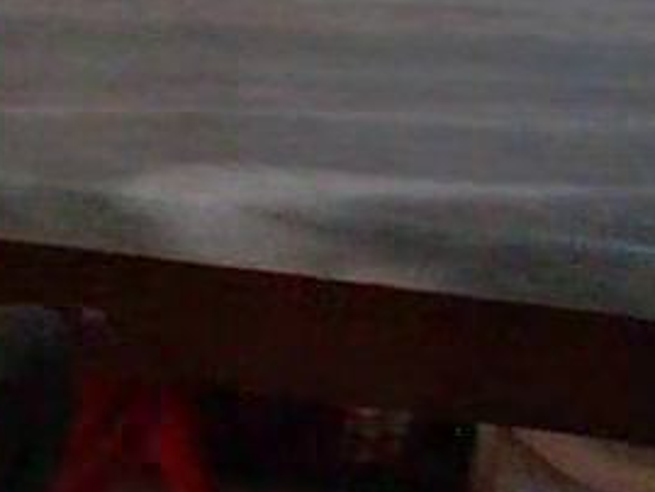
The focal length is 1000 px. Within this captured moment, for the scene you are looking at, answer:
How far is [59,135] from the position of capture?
17.3cm

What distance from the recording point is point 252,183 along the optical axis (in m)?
0.162

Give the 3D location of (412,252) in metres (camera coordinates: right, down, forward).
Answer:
(0.014, 0.001, 0.158)

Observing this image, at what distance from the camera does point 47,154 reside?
169 millimetres

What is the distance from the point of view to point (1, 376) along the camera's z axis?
0.267ft

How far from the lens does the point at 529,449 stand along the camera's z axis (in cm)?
66.5

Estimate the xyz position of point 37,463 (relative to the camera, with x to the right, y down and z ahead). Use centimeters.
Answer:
(-2.6, 2.0, 9.0)

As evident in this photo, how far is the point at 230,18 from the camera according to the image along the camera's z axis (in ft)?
0.667

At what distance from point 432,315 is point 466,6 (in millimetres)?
75

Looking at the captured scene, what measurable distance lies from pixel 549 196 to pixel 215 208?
2.11 inches

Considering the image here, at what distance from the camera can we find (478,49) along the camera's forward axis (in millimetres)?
194

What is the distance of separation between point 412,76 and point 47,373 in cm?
11.2

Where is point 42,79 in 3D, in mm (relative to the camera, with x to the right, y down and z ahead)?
(-53, -31, 187)

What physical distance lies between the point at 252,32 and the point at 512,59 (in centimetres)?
5.1

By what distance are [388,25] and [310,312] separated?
0.217ft

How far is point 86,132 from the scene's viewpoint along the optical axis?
174 millimetres

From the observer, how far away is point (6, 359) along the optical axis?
0.084 metres
